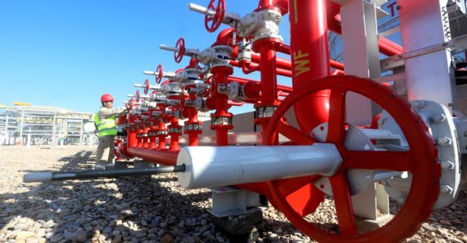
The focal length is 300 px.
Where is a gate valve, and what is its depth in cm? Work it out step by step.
Position in the image: (261, 24)
Edges: (236, 28), (281, 20)
Size in the image = √((281 - 236)² + (28 - 20)²) = 46 px
True size ≈ 38.3 cm
Depth = focal length · true size / size in the image = 300 · 38.3 / 46 = 249.8 cm
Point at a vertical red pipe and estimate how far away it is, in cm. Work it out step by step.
Position in the image: (221, 104)
Edges: (220, 66), (221, 145)
Size in the image = √((221 - 220)² + (145 - 66)²) = 79 px
True size ≈ 85.8 cm
Depth = focal length · true size / size in the image = 300 · 85.8 / 79 = 325.8 cm
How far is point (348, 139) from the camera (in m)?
1.535
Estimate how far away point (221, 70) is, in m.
3.287
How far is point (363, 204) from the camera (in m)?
2.623
